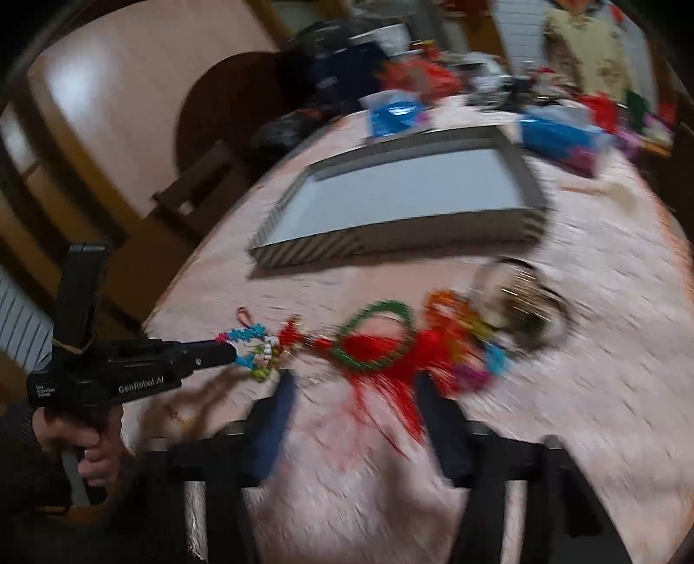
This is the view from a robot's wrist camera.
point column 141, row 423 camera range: 25.9 cm.
